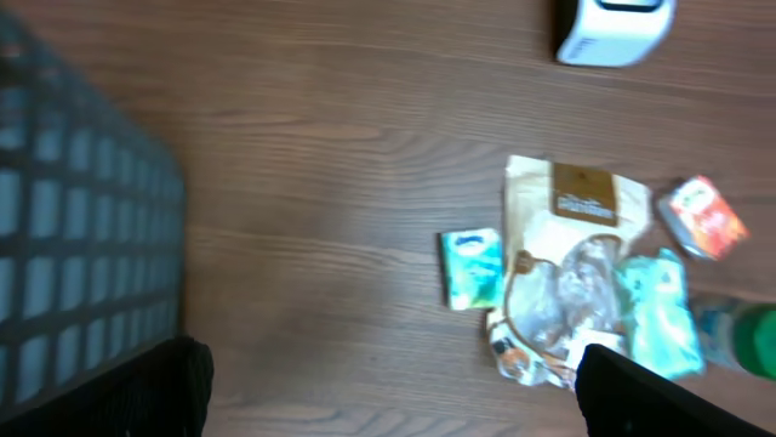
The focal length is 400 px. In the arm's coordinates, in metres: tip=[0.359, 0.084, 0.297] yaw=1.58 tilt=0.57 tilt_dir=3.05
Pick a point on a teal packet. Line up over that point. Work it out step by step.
Teal packet: pixel (469, 247)
Spot straight below the gripper: (367, 285)
Error right in the image ~ 0.095 m
Error up in the image ~ 0.039 m
Image right, in the arm's axes = (cos(yaw), sin(yaw)) = (cos(1.58), sin(1.58)) = (-0.009, 1.000)
Image up, in the arm's axes = (-sin(yaw), cos(yaw)) = (-1.000, -0.009)
Move = error right * image right + error up * image up = 0.095 * (-0.009, 1.000) + 0.039 * (-1.000, -0.009) = (-0.040, 0.095) m
New position = tip + move = (0.359, 0.084) + (-0.040, 0.095) = (0.319, 0.179) m
Length of the move = sqrt((-0.040)**2 + 0.095**2) = 0.103 m
Lined up to begin with (within 0.02 m)? 0.103 >= 0.02, so no
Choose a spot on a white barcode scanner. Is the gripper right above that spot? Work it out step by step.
White barcode scanner: pixel (610, 30)
Spot straight below the gripper: (367, 285)
Error right in the image ~ 0.227 m
Error up in the image ~ 0.247 m
Image right, in the arm's axes = (cos(yaw), sin(yaw)) = (cos(1.58), sin(1.58)) = (-0.009, 1.000)
Image up, in the arm's axes = (-sin(yaw), cos(yaw)) = (-1.000, -0.009)
Move = error right * image right + error up * image up = 0.227 * (-0.009, 1.000) + 0.247 * (-1.000, -0.009) = (-0.249, 0.225) m
New position = tip + move = (0.359, 0.084) + (-0.249, 0.225) = (0.110, 0.309) m
Length of the move = sqrt((-0.249)**2 + 0.225**2) = 0.336 m
Lined up (within 0.02 m)? 0.336 >= 0.02, so no
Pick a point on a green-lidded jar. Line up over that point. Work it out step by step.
Green-lidded jar: pixel (734, 321)
Spot straight below the gripper: (367, 285)
Error right in the image ~ 0.335 m
Error up in the image ~ -0.026 m
Image right, in the arm's axes = (cos(yaw), sin(yaw)) = (cos(1.58), sin(1.58)) = (-0.009, 1.000)
Image up, in the arm's axes = (-sin(yaw), cos(yaw)) = (-1.000, -0.009)
Move = error right * image right + error up * image up = 0.335 * (-0.009, 1.000) + (-0.026) * (-1.000, -0.009) = (0.023, 0.335) m
New position = tip + move = (0.359, 0.084) + (0.023, 0.335) = (0.382, 0.419) m
Length of the move = sqrt(0.023**2 + 0.335**2) = 0.336 m
Lined up to begin with (within 0.02 m)? 0.336 >= 0.02, so no
